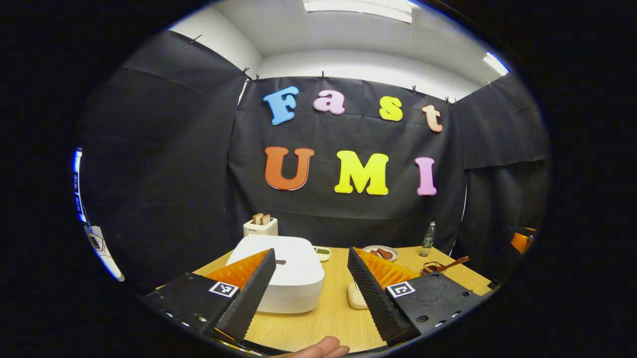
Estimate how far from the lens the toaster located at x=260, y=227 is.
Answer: 0.639 m
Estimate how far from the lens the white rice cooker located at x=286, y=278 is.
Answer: 0.265 m
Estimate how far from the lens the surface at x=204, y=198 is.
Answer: 0.760 m
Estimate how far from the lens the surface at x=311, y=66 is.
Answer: 1.080 m
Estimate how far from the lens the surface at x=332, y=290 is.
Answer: 0.428 m
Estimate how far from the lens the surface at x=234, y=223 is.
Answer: 0.940 m
